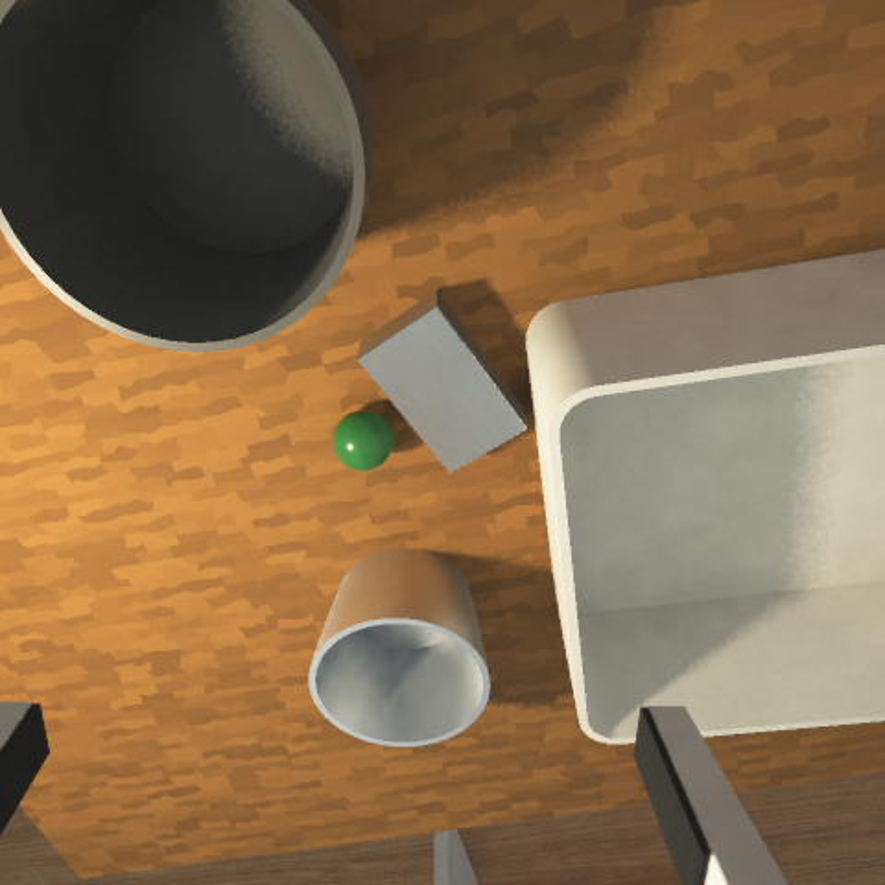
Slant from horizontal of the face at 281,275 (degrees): 84
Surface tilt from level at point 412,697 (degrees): 83
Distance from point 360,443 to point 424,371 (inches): 2.4
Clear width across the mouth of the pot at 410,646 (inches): 4.5
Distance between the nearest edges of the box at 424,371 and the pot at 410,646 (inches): 3.3
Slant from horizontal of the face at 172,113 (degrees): 0
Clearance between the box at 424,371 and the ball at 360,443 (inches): 0.6
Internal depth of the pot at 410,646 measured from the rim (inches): 3.2
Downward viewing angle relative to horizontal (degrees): 60
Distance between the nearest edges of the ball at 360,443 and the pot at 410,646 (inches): 3.2
